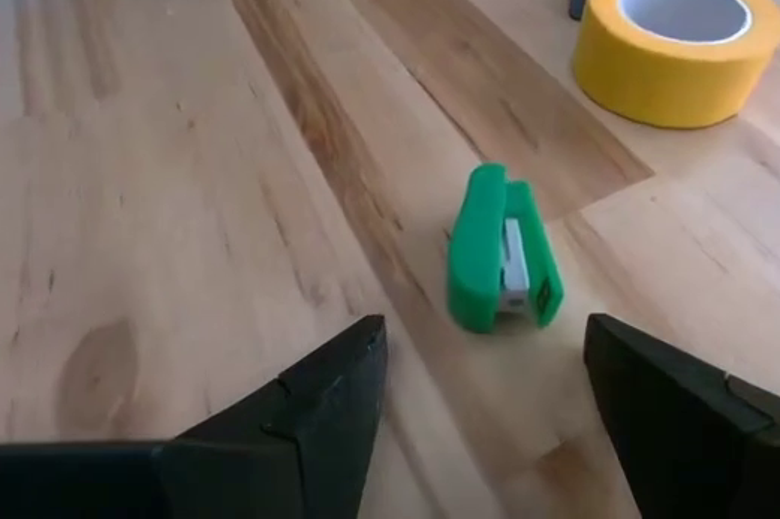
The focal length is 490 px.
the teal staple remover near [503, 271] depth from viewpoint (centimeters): 10.6
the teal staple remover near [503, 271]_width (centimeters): 2.3
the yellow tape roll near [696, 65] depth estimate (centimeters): 13.8
